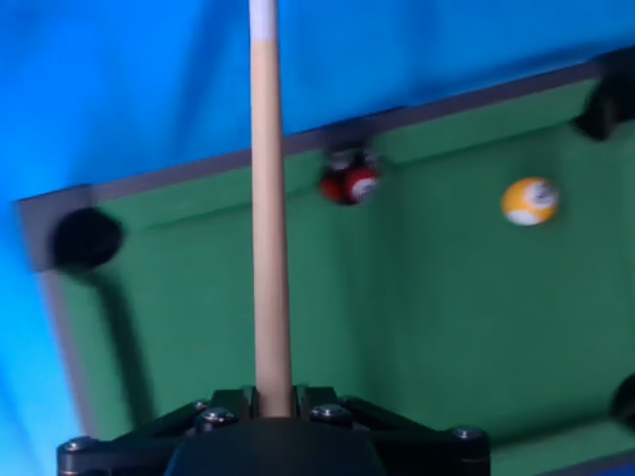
[request] Measured from the camera, is the spot at pixel (147, 397) farther than the spot at pixel (263, 167)?
[reply] Yes.
[request] Say how far the green felt miniature pool table at (426, 329) is from the spot at pixel (147, 397).
[reply] 16.7cm.
[request] In this picture, how far from the camera is the spot at pixel (570, 317)?
[reply] 36.1cm.
[request] As seen in the photo, which lies farther from the camera: the spot at pixel (291, 25) or the spot at pixel (454, 110)?
[reply] The spot at pixel (291, 25).
[request] Can you estimate how far the spot at pixel (159, 259) is from the spot at pixel (29, 124)?
[reply] 12.6cm.
[request] How far away from the viewer does the green felt miniature pool table at (426, 329) sit?
[reply] 35.4cm.
